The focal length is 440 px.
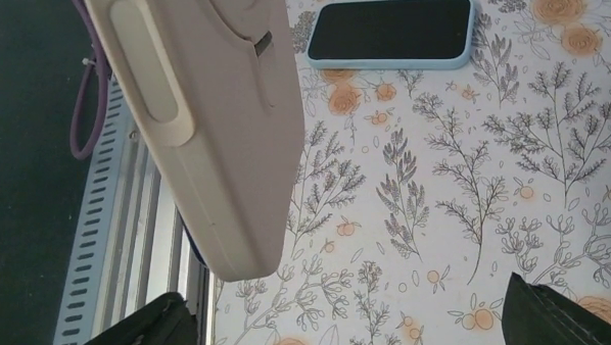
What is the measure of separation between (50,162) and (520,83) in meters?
0.477

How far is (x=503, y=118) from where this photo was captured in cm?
32.6

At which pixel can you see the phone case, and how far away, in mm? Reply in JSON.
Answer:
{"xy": [210, 94], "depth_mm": 77}

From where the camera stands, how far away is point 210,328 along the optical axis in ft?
1.152

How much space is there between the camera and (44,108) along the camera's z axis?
1.778 feet

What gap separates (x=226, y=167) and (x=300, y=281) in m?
0.271

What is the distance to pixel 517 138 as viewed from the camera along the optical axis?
316mm

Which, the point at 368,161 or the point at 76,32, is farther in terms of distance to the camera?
the point at 76,32

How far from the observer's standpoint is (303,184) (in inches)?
14.66

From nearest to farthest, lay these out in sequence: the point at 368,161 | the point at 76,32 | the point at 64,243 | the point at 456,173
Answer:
the point at 456,173, the point at 368,161, the point at 64,243, the point at 76,32

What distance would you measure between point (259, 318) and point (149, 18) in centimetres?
30.5

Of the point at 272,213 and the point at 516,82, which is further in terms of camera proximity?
the point at 516,82

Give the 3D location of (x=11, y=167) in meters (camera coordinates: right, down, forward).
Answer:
(-0.324, -0.006, 0.518)

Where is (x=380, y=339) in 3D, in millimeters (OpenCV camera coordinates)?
(52, 114, 298)

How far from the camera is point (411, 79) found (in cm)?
37.4

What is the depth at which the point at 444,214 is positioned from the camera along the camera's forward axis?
12.40 inches

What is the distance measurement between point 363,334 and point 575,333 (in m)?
0.251

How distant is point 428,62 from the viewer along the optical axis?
1.187 ft
